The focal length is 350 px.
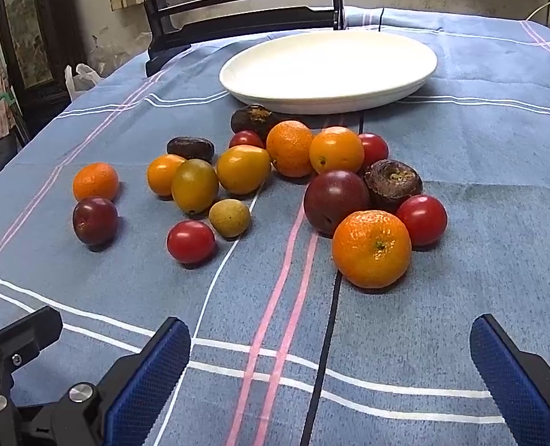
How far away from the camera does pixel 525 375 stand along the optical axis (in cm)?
6.5

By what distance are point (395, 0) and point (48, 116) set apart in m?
1.717

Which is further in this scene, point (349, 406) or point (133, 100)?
point (133, 100)

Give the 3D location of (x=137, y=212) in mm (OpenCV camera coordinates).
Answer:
(-116, -8, 277)

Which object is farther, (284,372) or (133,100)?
(133,100)

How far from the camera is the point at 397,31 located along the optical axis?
53.0 centimetres

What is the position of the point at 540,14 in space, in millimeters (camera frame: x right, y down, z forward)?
(867, -728, 762)

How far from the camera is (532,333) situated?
0.136 meters

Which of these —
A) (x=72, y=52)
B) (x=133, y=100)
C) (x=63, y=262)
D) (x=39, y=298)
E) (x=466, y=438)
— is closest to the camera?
(x=466, y=438)

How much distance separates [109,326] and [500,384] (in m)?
0.210

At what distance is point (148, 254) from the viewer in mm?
239

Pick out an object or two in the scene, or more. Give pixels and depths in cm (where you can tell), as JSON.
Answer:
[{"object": "black cable", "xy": [325, 351]}, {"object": "tangerine", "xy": [371, 248], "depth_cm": 17.0}, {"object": "plum", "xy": [335, 201], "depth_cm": 20.1}, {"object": "black stand", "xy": [255, 21], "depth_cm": 53.3}, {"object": "empty white plate", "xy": [326, 68], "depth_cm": 41.3}]

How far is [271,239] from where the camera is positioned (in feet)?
0.746

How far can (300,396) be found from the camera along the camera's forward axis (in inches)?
5.47

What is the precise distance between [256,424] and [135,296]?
122 mm

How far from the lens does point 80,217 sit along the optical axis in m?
0.241

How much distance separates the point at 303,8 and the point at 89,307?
20.95 inches

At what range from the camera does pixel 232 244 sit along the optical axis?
0.759 ft
